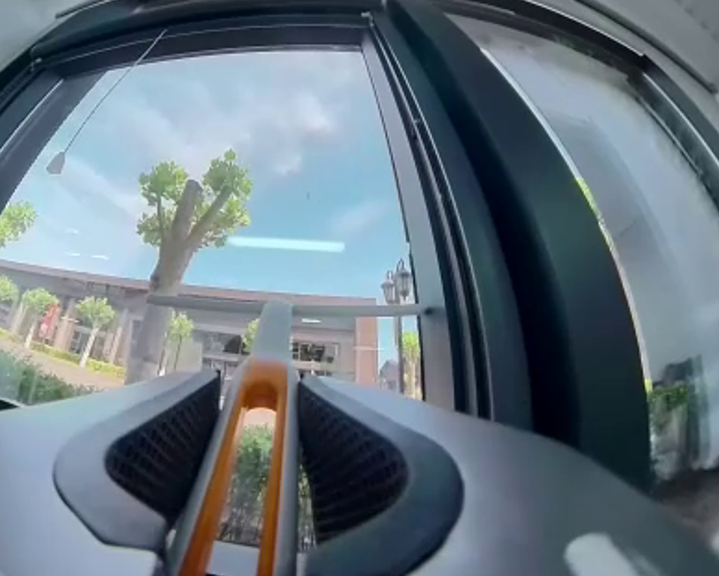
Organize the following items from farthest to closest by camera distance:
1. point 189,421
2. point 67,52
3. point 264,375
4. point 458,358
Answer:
point 67,52 > point 458,358 > point 264,375 > point 189,421

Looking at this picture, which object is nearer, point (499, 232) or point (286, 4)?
point (499, 232)

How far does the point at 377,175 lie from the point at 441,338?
0.694 ft

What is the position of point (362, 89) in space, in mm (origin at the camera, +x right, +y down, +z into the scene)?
(23, -322, 403)

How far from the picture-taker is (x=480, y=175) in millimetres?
231

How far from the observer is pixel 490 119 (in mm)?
236

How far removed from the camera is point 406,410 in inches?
3.08

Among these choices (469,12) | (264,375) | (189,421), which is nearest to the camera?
(189,421)

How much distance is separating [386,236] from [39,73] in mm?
851

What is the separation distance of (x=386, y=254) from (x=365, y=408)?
232mm

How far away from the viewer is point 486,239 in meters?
0.210

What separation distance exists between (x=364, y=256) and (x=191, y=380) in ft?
0.763

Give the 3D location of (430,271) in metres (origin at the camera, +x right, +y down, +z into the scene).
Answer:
(0.061, -0.013, 0.250)

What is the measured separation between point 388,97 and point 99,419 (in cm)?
42.2

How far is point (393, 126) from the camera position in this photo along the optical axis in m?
0.329

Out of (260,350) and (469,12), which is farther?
(469,12)

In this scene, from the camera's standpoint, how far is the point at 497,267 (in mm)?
203

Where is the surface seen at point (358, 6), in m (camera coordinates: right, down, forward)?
(0.040, -0.497, 0.368)

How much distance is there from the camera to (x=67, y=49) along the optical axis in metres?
0.241

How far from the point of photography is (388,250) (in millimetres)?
300

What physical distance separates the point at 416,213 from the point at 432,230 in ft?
0.142

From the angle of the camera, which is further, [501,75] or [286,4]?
[286,4]

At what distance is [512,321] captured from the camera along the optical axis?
191 mm
